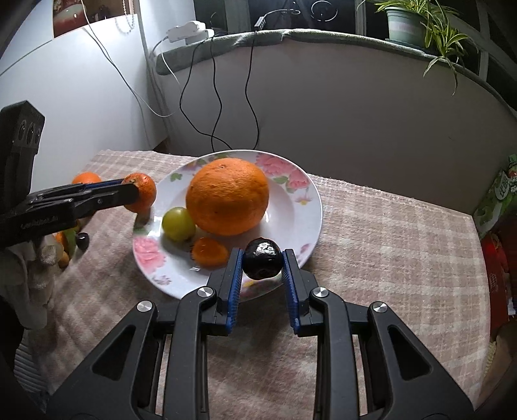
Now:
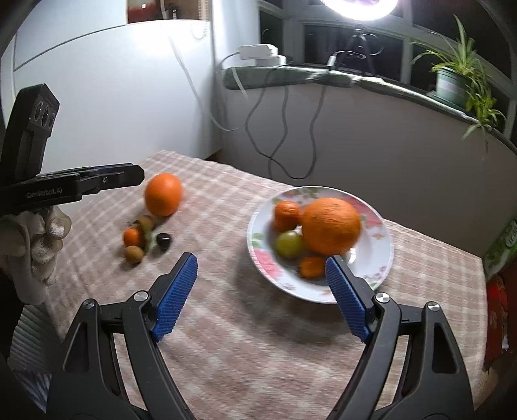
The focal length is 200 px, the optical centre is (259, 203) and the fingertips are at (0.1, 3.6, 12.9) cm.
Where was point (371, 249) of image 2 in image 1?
[294, 220]
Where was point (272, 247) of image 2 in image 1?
[162, 231]
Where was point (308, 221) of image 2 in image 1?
[189, 193]
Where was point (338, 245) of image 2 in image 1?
[223, 219]
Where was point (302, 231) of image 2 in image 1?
[187, 207]
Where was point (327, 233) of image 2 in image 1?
[203, 205]
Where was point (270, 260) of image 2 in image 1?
[155, 247]
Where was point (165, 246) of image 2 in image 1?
[85, 246]
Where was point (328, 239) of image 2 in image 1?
[206, 212]
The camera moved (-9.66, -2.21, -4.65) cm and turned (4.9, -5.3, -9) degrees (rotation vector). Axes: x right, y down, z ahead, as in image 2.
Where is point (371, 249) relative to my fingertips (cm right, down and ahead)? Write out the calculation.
Match in image 1: (294, 220)
Lens distortion: too large to triangulate
Estimated depth ≈ 21.5 cm
Right of the camera ≈ 13.8 cm
Down from the camera ≈ 5.7 cm
Offset = (right, down, depth) - fingertips = (13.8, 5.7, 21.5) - (0.1, 3.6, 12.9) = (13.7, 2.1, 8.6) cm
Would closing now pinch that exact spot? no
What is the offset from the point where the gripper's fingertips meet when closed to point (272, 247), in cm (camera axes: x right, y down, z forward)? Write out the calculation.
Match in image 1: (162, 231)
Lens distortion: too large to triangulate
Estimated depth ≈ 23.1 cm
Right of the camera = (x - centre x) · depth / focal length = (272 - 259) · 23.1 / 200 = 1.5 cm
Down from the camera = (y - centre y) · depth / focal length = (247 - 203) · 23.1 / 200 = 5.1 cm
Offset = (right, down, depth) - fingertips = (1.5, 5.1, 23.1) - (0.1, 3.6, 12.9) = (1.4, 1.5, 10.2) cm
Would closing now pinch that exact spot? no
